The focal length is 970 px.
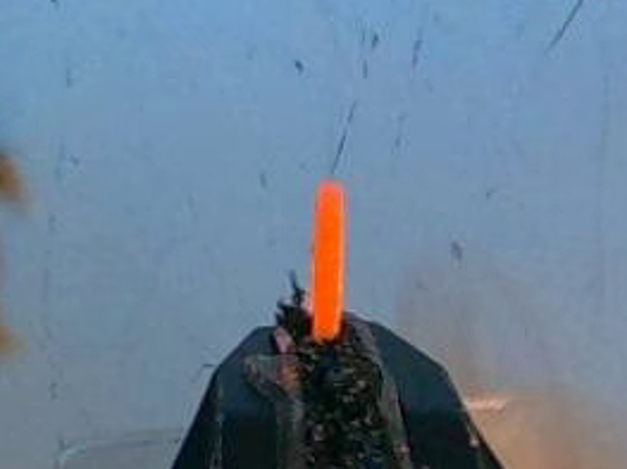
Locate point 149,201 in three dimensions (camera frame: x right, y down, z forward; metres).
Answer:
(-0.027, -0.005, 0.154)

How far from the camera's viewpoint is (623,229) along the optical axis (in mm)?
138

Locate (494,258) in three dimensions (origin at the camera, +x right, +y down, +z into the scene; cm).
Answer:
(2.6, 0.3, 14.3)

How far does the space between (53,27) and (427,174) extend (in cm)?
6.3

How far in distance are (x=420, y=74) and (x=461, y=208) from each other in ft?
0.065

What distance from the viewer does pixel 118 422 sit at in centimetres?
16.6

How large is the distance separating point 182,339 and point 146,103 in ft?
0.129

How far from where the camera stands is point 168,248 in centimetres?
15.6

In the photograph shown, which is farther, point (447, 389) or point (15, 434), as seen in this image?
point (15, 434)

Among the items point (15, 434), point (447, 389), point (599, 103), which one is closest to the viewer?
point (447, 389)

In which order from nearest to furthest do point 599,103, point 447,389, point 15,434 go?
1. point 447,389
2. point 599,103
3. point 15,434

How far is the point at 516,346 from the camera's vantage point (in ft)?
0.476

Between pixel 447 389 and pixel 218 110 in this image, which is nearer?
pixel 447 389

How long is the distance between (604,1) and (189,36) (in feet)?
0.192

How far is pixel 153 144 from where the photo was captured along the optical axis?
15.1 centimetres

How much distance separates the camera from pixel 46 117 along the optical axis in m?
0.154

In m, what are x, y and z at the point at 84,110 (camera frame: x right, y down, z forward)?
(-0.037, -0.020, 0.153)

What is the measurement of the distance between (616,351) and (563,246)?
0.017 m

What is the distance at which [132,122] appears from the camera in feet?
0.496

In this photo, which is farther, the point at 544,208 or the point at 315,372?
the point at 544,208

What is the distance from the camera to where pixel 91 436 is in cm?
16.8

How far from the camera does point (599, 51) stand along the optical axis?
5.24 inches

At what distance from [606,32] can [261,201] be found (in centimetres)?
5.5
